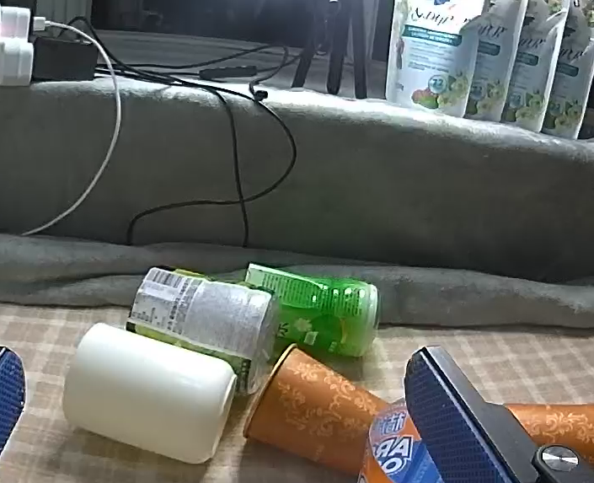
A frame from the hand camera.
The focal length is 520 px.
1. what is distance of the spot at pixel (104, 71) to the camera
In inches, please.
~17.3 inches
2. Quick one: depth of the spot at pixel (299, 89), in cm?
~52.3 centimeters
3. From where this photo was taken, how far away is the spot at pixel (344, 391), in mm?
~317 millimeters
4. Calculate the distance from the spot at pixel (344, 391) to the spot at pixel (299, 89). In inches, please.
~12.8 inches
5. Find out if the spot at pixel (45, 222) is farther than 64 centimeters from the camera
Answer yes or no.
No
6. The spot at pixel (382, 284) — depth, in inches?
~19.5 inches
